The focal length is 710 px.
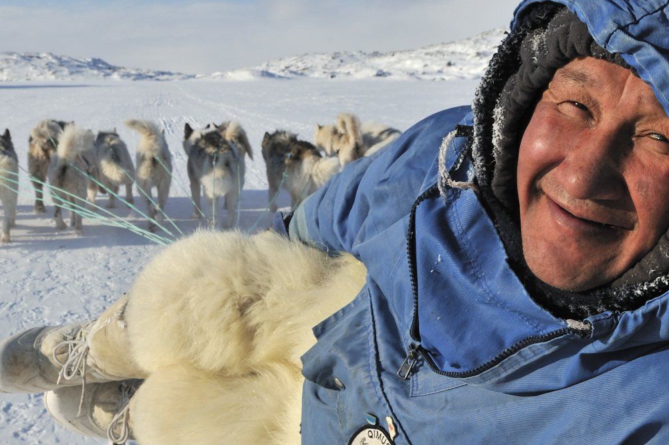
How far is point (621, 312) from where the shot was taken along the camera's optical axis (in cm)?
122

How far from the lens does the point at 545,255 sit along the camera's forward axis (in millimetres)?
1326

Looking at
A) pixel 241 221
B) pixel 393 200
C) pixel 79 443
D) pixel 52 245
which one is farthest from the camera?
pixel 241 221

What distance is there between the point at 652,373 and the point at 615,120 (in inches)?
16.4

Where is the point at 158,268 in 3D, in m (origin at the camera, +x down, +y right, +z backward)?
(0.13, -0.52, -2.04)

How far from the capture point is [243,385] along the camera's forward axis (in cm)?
186

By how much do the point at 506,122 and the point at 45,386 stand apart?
186 centimetres

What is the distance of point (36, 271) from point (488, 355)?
5.27 m

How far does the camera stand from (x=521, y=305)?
138cm

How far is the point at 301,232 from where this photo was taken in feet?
7.63

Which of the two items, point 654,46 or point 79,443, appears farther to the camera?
point 79,443

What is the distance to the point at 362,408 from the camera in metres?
1.55

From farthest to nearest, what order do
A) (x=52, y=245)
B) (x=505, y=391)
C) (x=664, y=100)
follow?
(x=52, y=245) → (x=505, y=391) → (x=664, y=100)

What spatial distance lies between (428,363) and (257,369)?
591mm

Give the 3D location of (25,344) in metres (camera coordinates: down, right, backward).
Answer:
(0.43, -1.08, -2.38)

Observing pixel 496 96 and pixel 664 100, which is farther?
pixel 496 96

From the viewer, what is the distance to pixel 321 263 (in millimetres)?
2018

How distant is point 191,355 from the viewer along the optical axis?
1883 mm

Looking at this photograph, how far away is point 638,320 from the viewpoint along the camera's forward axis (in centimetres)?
116

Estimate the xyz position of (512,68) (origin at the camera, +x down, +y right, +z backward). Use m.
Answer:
(-0.32, 0.37, -1.53)

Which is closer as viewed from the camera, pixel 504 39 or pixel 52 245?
pixel 504 39

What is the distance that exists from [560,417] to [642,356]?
0.57 ft

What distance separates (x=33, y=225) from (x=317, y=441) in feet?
22.3
